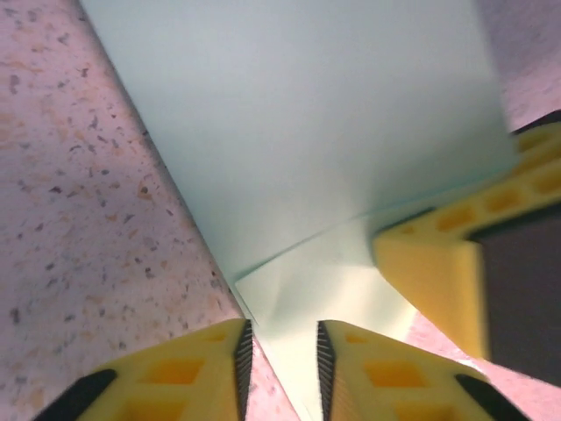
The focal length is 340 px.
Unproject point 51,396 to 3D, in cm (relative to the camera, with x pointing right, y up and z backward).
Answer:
(-6.5, -5.3, -9.6)

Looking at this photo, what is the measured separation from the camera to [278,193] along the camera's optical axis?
11.9cm

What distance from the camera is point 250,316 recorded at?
121 millimetres

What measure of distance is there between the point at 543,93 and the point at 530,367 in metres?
0.177

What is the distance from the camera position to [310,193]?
0.394 feet

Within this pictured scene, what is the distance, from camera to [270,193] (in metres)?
0.119

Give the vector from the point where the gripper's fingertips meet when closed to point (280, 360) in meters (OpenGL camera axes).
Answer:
(-0.001, -0.022, -0.034)

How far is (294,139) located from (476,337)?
7.8 centimetres

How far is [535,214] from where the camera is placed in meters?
0.071

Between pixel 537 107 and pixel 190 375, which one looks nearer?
pixel 190 375

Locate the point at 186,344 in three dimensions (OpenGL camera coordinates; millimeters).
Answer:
(-20, -29, -73)

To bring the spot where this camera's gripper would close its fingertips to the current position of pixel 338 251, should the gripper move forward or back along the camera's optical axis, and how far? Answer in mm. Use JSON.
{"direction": "forward", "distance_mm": 31}

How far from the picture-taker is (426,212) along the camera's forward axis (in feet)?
0.379

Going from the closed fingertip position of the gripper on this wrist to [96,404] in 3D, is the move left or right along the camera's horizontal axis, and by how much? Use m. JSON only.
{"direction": "left", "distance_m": 0.030}

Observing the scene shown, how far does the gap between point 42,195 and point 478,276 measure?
4.51 inches

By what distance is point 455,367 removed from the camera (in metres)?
0.064

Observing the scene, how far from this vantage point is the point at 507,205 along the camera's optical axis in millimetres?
82

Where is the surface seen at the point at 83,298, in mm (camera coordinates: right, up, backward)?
(-58, -26, -99)

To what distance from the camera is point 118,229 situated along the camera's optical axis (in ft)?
0.336

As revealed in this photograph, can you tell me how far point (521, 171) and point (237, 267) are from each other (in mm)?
92

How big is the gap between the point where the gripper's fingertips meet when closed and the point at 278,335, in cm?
3.5

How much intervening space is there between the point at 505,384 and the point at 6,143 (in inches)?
9.71

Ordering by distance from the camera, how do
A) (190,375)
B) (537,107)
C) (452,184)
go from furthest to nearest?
(537,107)
(452,184)
(190,375)

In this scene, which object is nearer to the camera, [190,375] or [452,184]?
[190,375]

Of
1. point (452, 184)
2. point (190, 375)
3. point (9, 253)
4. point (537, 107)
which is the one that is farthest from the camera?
point (537, 107)

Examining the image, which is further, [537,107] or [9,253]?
[537,107]

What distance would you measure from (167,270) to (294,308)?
0.158ft
